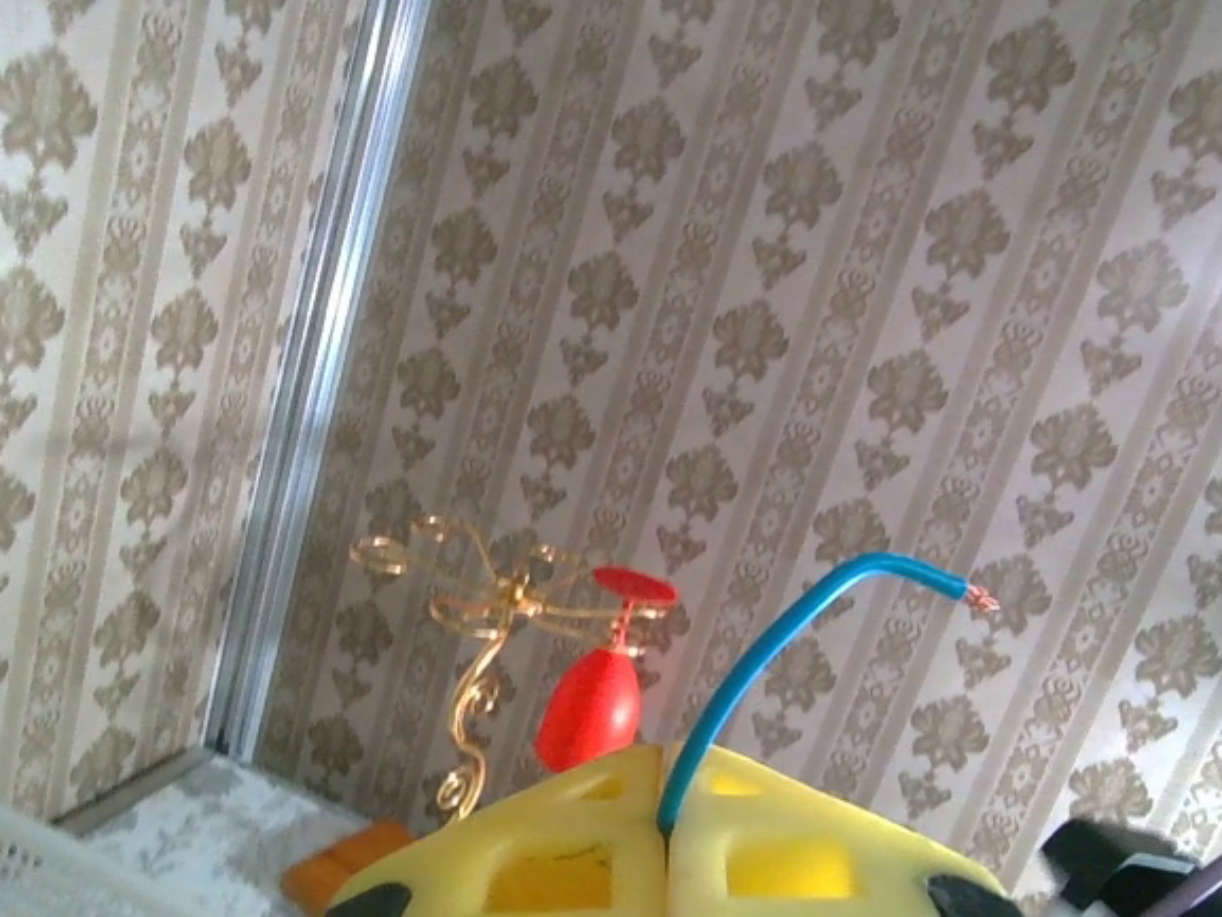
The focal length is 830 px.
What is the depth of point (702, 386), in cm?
73.8
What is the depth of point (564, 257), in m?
0.749
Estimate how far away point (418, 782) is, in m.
0.863
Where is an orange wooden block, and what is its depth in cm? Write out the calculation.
Location: (314, 877)
Opposite edges: (295, 901), (392, 820)
Size in pixels = sqrt((392 - 295)**2 + (901 - 820)**2) = 126 px
Actual size ~ 11.5 cm
Depth = focal length * actual size / size in pixels = 830 * 11.5 / 126 = 75.8 cm
